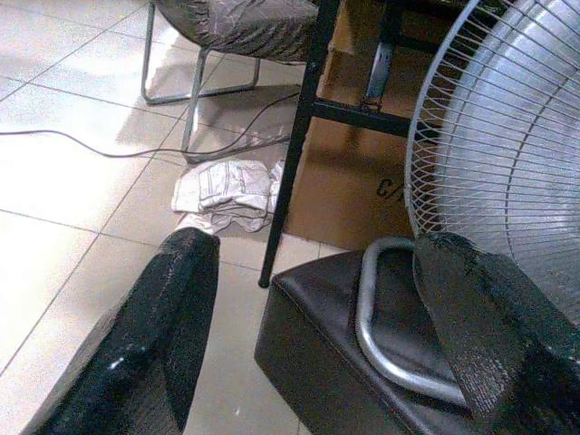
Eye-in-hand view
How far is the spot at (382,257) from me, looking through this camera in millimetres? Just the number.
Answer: 563
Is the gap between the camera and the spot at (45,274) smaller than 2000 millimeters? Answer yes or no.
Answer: yes
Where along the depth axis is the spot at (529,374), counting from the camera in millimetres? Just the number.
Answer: 61
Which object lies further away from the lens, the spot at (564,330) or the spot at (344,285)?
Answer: spot at (344,285)
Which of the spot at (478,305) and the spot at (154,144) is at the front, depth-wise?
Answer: spot at (478,305)
